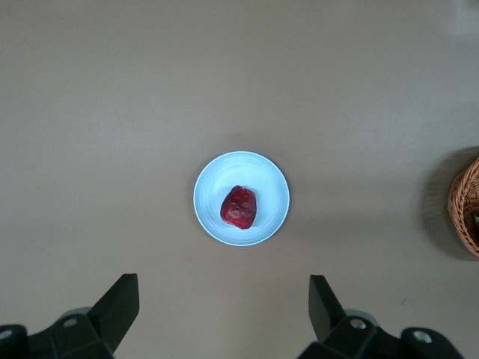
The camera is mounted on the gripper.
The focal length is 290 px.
<question>If a claw at its widest opening fit the light blue plate at [269, 187] with no room to spare, could it pick up the dark red apple?</question>
<answer>yes</answer>
<question>A case fits the light blue plate at [269, 187] snugly. Would there be room to spare if the dark red apple were put in it instead?</question>
<answer>yes</answer>
